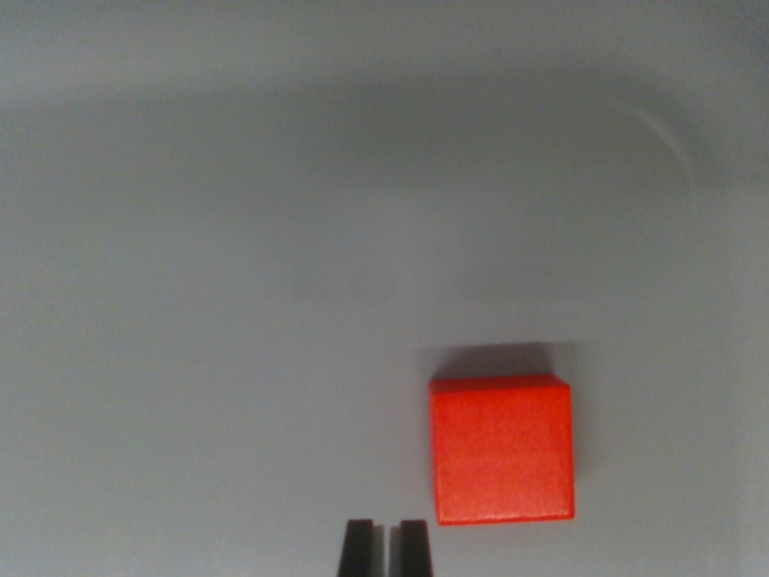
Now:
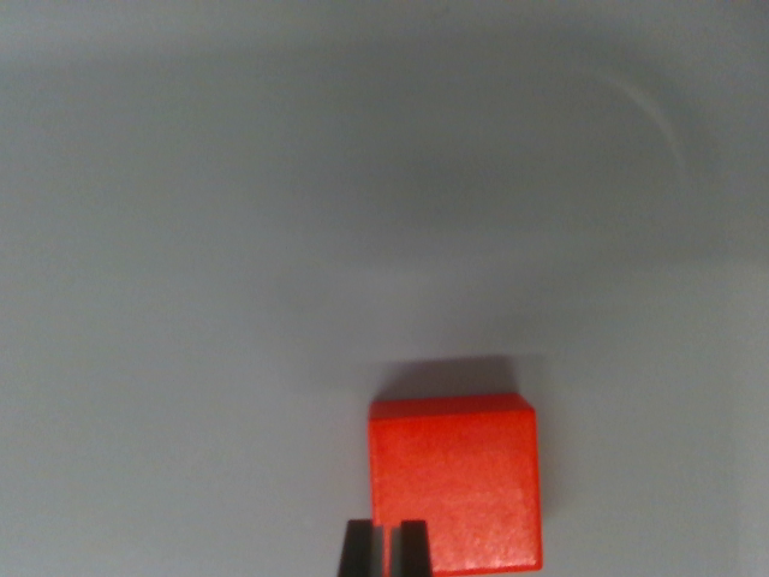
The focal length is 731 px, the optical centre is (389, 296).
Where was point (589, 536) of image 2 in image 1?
[612, 494]
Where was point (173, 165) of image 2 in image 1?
[270, 182]
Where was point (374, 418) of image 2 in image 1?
[435, 392]
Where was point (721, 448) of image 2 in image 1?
[725, 422]
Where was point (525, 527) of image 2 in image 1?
[561, 483]
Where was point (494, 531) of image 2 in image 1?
[535, 486]
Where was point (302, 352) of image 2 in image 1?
[373, 338]
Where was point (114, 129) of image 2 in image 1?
[222, 152]
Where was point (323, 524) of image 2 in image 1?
[390, 481]
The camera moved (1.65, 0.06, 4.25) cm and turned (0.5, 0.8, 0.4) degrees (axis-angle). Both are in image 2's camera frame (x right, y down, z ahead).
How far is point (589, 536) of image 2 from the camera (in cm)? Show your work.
Same point in image 1: (612, 494)
Lens distortion: small
With the camera's turn undone = (612, 494) rotated by (-0.5, -0.8, -0.4) degrees = (603, 498)
Parallax in y = 498 - 536 = -38 px
Pixels from centre = 498 - 296 = 202 px
Depth = (focal length * move down - pixels from centre * move ahead) / parallax = (731 * 0.06 - 202 * 4.25) / (-38) = (43.86 - 858.5) / (-38) = -814.64 / (-38) = 21.4 cm
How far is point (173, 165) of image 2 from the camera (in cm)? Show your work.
Same point in image 1: (270, 182)
Lens distortion: small
With the camera's turn undone = (270, 182) rotated by (-0.5, -0.8, -0.4) degrees = (259, 189)
Parallax in x = 259 - 173 = 86 px
Pixels from centre = 259 - 389 = -130 px
Depth = (focal length * move right - pixels from centre * move ahead) / parallax = (731 * 1.65 - (-130) * 4.25) / 86 = (1206.15 - (-552.5)) / 86 = 1758.65 / 86 = 20.4 cm
